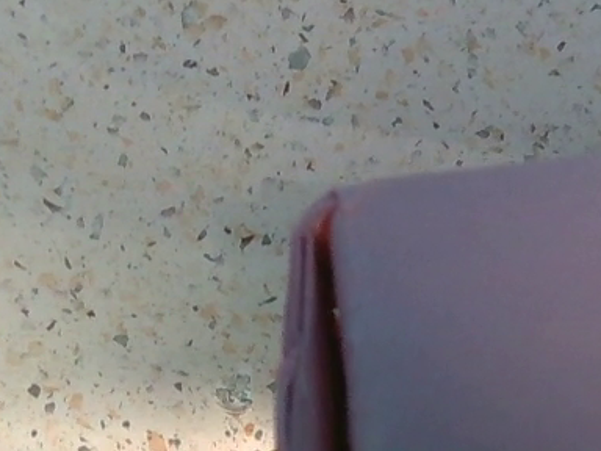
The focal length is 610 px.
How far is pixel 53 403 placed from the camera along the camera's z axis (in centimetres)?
12.7

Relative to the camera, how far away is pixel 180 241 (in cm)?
12.8

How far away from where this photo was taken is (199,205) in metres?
0.129

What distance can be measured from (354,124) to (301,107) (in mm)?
12

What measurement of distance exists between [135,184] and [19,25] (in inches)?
1.53

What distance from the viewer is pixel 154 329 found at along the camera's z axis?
0.128m

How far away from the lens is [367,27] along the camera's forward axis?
0.130 m

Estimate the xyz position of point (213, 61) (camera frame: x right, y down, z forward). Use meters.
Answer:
(-0.018, -0.034, 0.129)

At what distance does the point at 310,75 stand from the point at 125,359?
0.230 ft

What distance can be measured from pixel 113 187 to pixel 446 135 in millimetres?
70

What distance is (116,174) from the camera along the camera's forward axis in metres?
0.128

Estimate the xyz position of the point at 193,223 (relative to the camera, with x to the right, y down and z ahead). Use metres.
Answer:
(-0.022, 0.000, 0.128)

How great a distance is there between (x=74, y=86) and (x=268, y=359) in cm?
6.8

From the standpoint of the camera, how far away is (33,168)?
12.8 cm

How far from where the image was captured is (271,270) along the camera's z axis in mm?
128

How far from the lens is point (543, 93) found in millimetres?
131

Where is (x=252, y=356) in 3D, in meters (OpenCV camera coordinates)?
(-0.010, 0.027, 0.128)

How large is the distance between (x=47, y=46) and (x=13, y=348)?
0.201ft
